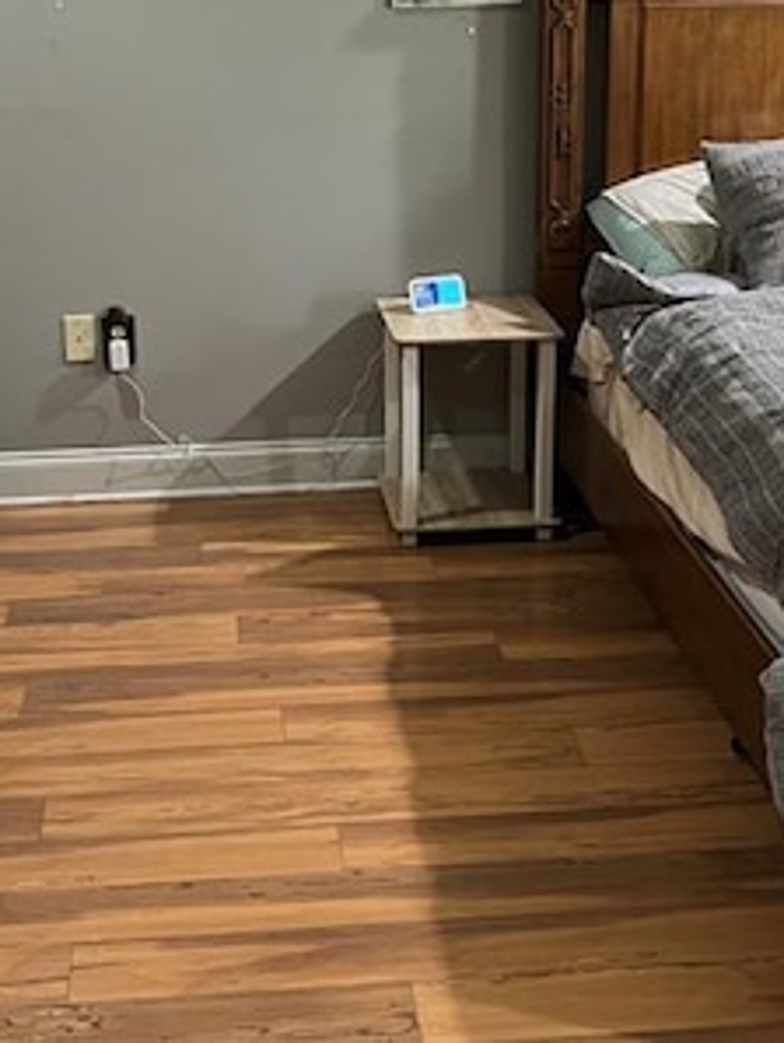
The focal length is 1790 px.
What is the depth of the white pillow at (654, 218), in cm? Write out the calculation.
Opposite edges: (589, 220), (717, 220)
Actual span ≈ 27.7 cm
Span in the image = 717 - 589 = 128 px
Depth = focal length × actual span / span in the image = 1790 × 27.7 / 128 = 387.4 cm
